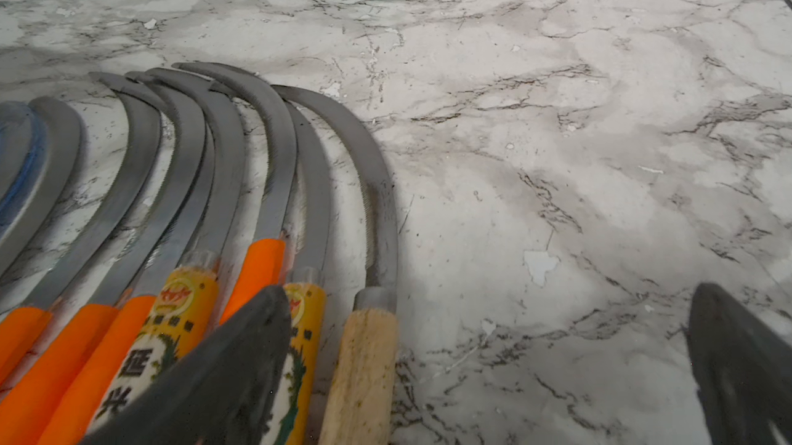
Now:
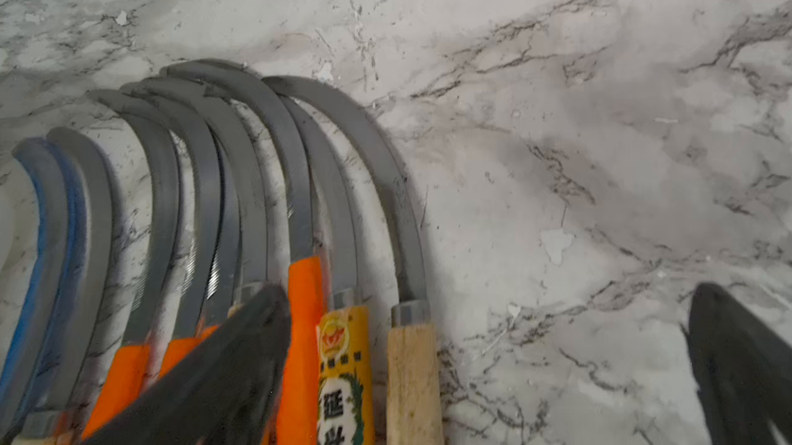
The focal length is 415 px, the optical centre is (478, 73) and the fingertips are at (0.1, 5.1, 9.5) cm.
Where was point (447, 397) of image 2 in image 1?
[397, 418]
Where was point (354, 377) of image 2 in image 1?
[299, 355]
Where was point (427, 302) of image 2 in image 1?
[394, 302]
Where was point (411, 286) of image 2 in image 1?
[381, 276]
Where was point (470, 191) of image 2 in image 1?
[457, 205]
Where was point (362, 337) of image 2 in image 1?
[316, 318]
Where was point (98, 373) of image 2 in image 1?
out of view
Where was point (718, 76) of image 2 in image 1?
[698, 141]
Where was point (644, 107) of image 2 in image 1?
[631, 156]
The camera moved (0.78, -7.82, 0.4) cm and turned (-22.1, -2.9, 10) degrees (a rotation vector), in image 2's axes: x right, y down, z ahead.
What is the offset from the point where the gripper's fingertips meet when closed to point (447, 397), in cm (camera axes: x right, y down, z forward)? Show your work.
In image 1: (397, 418)
Lens distortion: small
Without the rotation = (397, 418) rotated by (22.1, 2.9, -10) degrees = (469, 209)
Disparity in y = 209 - 397 = -188 px
Pixels from centre = 209 - 73 = 136 px
Depth = (focal length × move down - pixels from centre × move ahead) / disparity = (415 × (-7.82) - 136 × 0.4) / (-188) = (-3245.3 - 54.4) / (-188) = -3299.7 / (-188) = 17.6 cm
Right of the camera ≈ -1.3 cm
Down from the camera ≈ 12.9 cm
From the fingertips = (right, down, depth) - fingertips = (-1.3, 12.9, 17.6) - (0.1, 5.1, 9.5) = (-1.4, 7.8, 8.1) cm
Is that point where the fingertips would close? no
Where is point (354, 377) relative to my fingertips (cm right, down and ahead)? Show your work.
In image 1: (299, 355)
Lens distortion: small
Without the rotation = (299, 355) rotated by (22.1, 2.9, -10) degrees = (380, 179)
Disparity in y = 179 - 377 = -198 px
Pixels from centre = 179 - 73 = 106 px
Depth = (focal length × move down - pixels from centre × move ahead) / disparity = (415 × (-7.82) - 106 × 0.4) / (-198) = (-3245.3 - 42.4) / (-198) = -3287.7 / (-198) = 16.6 cm
Right of the camera ≈ -5.0 cm
Down from the camera ≈ 11.4 cm
From the fingertips = (right, down, depth) - fingertips = (-5.0, 11.4, 16.6) - (0.1, 5.1, 9.5) = (-5.1, 6.3, 7.1) cm
Is that point where the fingertips would close? no
